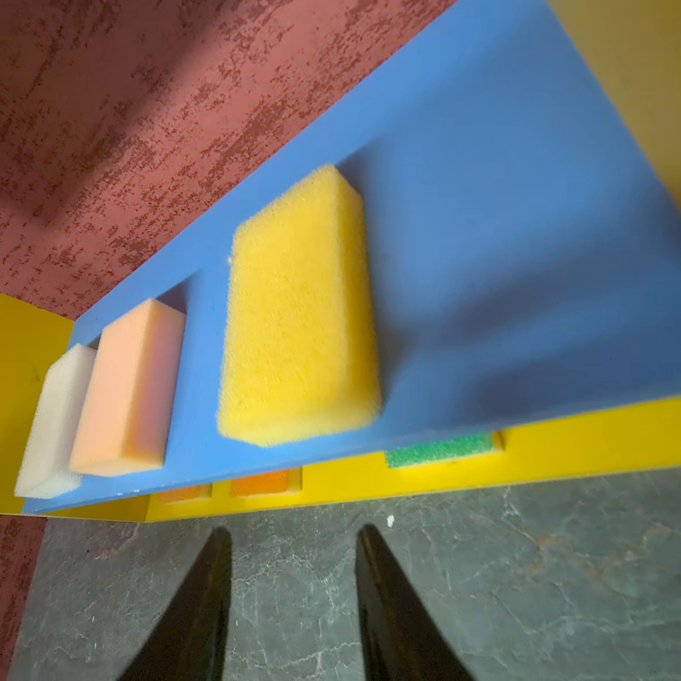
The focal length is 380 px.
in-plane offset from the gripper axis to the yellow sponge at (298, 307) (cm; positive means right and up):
(0.7, 2.5)
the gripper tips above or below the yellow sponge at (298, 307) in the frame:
below
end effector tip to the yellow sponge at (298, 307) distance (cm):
8.6
